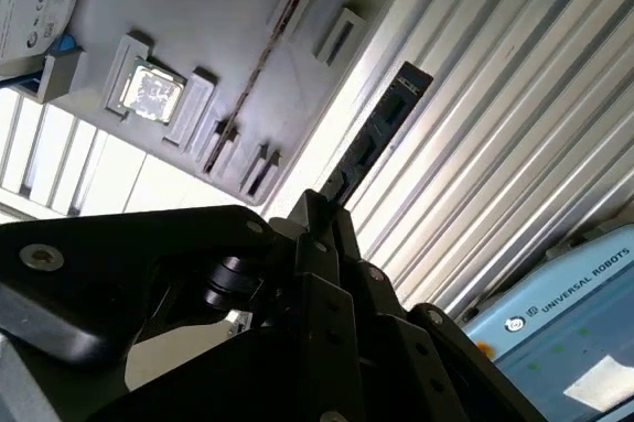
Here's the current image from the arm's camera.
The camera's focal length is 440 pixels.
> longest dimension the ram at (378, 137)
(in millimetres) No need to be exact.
Around 50mm long.
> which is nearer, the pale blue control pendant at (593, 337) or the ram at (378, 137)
Going with the ram.
